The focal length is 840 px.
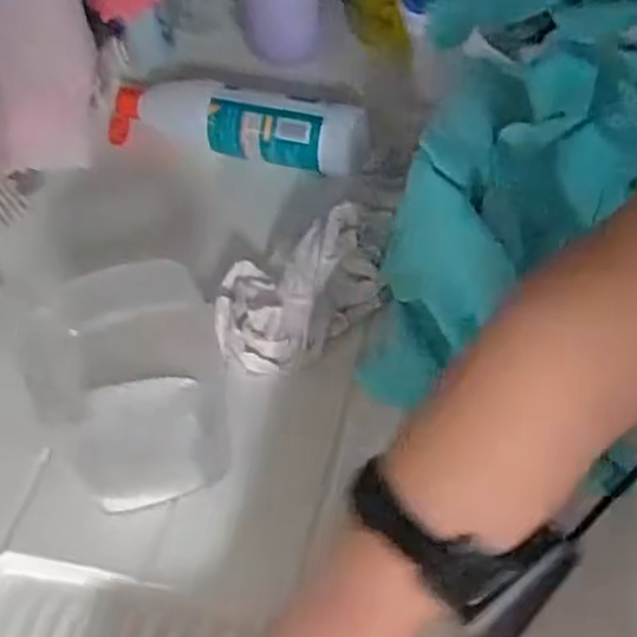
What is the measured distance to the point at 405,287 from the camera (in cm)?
59.6

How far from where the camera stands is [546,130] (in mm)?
586

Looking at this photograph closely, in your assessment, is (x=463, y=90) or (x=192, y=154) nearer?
(x=463, y=90)

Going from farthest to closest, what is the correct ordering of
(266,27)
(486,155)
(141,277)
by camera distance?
(266,27)
(486,155)
(141,277)

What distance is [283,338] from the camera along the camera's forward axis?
1.951 ft

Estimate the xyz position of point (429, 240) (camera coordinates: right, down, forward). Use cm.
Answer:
(7.7, -5.4, 58.3)

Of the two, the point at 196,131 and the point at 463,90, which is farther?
the point at 196,131

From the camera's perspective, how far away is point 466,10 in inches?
25.96

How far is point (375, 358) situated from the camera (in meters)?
0.604

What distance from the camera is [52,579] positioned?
0.526m

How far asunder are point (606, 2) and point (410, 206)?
0.238 m

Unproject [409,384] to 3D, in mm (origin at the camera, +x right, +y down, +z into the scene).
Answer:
(63, 46, 579)

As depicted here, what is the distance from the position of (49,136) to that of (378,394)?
0.947 ft

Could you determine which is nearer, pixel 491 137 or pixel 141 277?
pixel 141 277

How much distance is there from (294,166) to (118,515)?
0.341m

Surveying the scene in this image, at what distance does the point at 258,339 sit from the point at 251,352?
0.034 ft

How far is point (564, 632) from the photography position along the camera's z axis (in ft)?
1.595

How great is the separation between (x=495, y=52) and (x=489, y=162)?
122mm

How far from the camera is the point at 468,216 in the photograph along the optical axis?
564 mm

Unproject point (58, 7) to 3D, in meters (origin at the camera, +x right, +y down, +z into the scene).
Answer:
(-0.160, -0.191, 0.519)

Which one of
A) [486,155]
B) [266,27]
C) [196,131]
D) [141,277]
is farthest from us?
[266,27]

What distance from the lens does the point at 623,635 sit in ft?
1.568

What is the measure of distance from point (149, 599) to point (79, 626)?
1.78 inches
